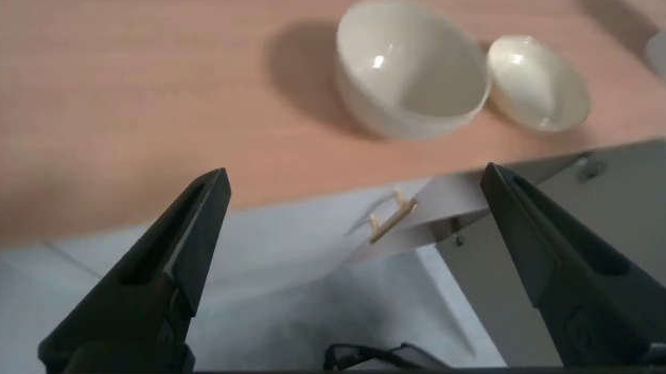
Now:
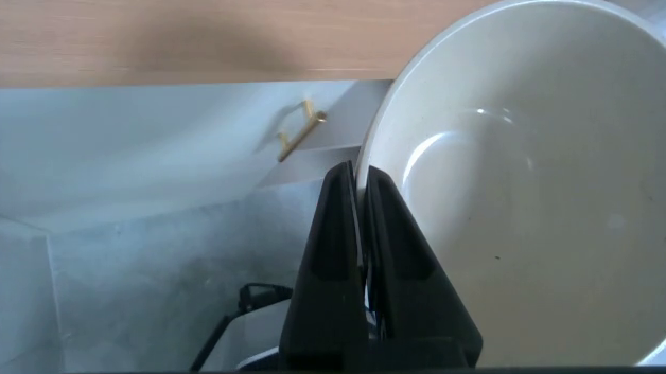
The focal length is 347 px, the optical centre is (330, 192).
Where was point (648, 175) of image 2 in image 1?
out of view
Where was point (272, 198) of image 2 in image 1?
[345, 275]
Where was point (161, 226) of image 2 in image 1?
[250, 308]
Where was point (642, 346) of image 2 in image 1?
out of view
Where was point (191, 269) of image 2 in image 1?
[277, 349]
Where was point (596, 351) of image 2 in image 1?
out of view
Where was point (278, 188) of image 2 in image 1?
[350, 264]
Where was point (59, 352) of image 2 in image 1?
out of view
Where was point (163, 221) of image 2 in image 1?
[251, 304]
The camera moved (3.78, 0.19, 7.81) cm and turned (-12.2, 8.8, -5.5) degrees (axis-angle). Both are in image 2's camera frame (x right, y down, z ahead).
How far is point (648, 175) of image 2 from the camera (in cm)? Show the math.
Same point in image 1: out of view, so can't triangulate
Estimated depth ≈ 14.3 cm
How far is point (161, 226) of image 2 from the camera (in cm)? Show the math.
Same point in image 1: (250, 308)
Lens distortion: small
Without the rotation = (250, 308) rotated by (12.2, -8.8, 5.5) degrees = (189, 223)
Parallax in x = 189 − 161 = 28 px
Pixels from centre = 189 − 330 = -141 px
Depth = (focal length × move right − pixels from centre × move ahead) ÷ parallax = (347 × 3.78 − (-141) × 7.81) ÷ 28 = (1311.66 − (-1101.21)) ÷ 28 = 2412.87 ÷ 28 = 86.2 cm
